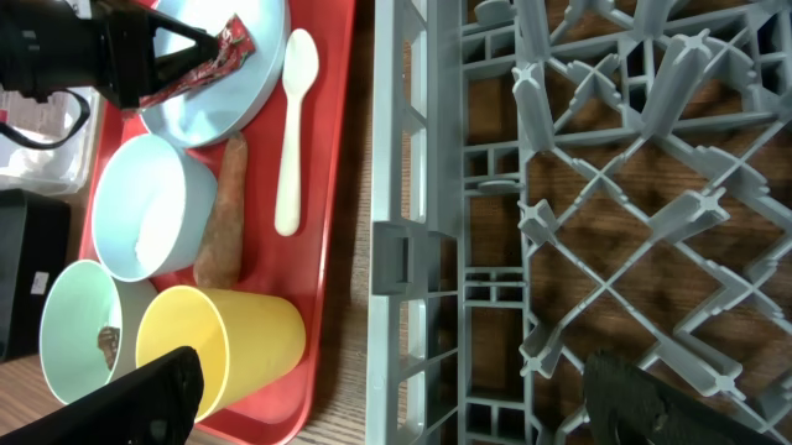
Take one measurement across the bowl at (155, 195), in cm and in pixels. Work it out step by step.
True size ≈ 11.4 cm
Edges: (127, 280), (171, 146)
Size in pixels = √((171 - 127)² + (280 - 146)²) = 141 px
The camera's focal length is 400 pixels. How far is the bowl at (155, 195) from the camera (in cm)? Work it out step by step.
Distance from the camera = focal length × true size / size in pixels = 400 × 11.4 / 141 = 32.3 cm
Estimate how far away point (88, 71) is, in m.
0.278
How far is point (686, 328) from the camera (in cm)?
18.1
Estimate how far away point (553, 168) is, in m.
0.228
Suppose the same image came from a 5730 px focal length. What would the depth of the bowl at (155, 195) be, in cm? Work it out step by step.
Distance from the camera = focal length × true size / size in pixels = 5730 × 11.4 / 141 = 463.3 cm
